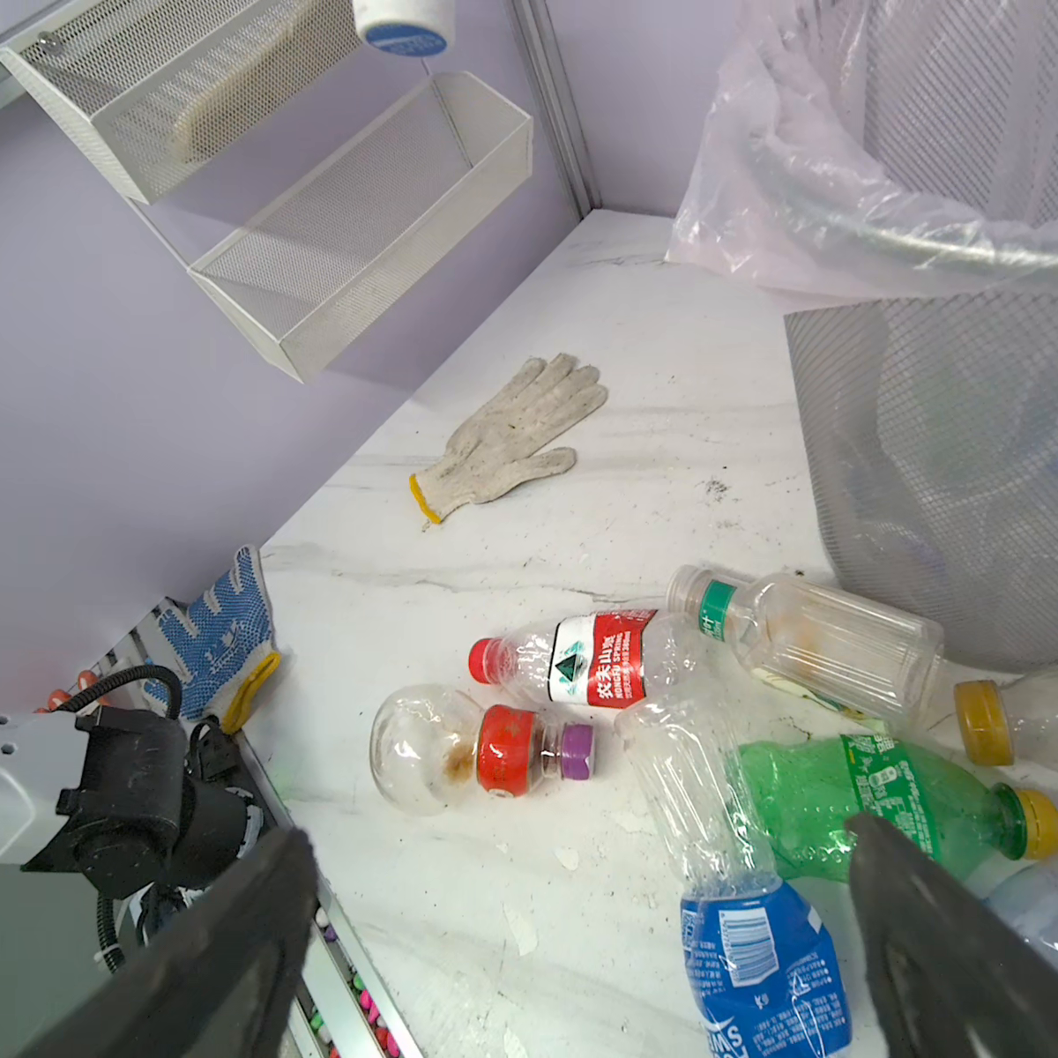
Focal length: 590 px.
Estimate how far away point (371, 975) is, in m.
0.377
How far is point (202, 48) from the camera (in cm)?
39.5
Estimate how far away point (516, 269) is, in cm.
81.9
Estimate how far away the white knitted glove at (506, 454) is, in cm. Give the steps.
Actual span ≈ 22.1 cm
Opposite edges: (435, 522), (596, 370)
Span in the image = √((596 - 435)² + (522 - 370)²) = 221 px
Distance from the camera = focal length × actual span / span in the image = 590 × 22.1 / 221 = 59.0 cm
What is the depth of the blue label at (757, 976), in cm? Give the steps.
Actual span ≈ 6.7 cm
Opposite edges: (692, 987), (837, 964)
Span in the image = √((837 - 692)² + (987 - 964)²) = 147 px
Distance from the camera = focal length × actual span / span in the image = 590 × 6.7 / 147 = 26.9 cm
